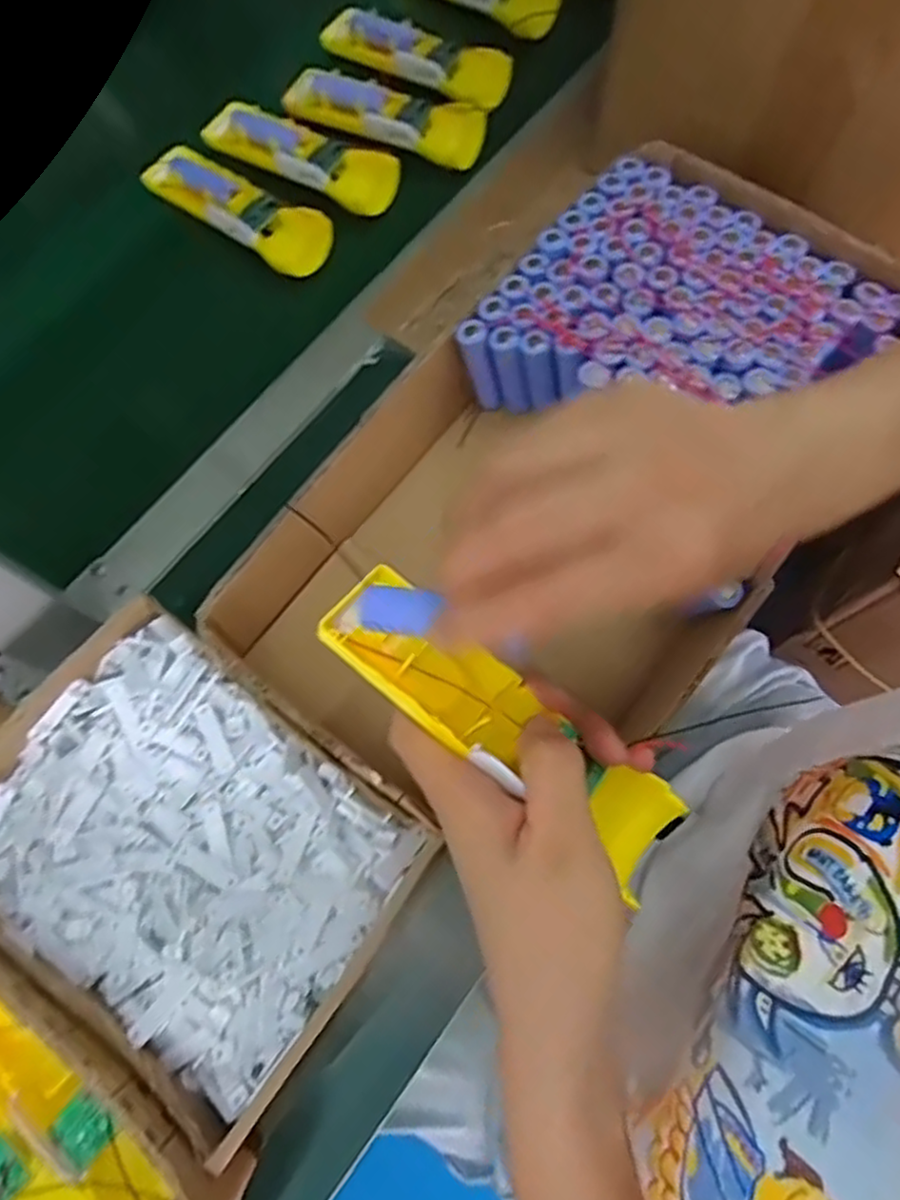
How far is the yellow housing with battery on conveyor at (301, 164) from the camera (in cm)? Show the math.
Opposite edges: (205, 125), (397, 195)
True size: about 15.6 cm
Size in pixels = sqrt((397 - 205)^2 + (195 - 125)^2) = 204 px
Focal length: about 700 px
Distance = focal length * true size / size in pixels = 700 * 15.6 / 204 = 53.5 cm
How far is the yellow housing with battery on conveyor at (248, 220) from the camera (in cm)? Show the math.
Opposite edges: (145, 169), (329, 257)
True size: about 15.2 cm
Size in pixels = sqrt((329 - 145)^2 + (257 - 169)^2) = 204 px
Distance = focal length * true size / size in pixels = 700 * 15.2 / 204 = 52.2 cm
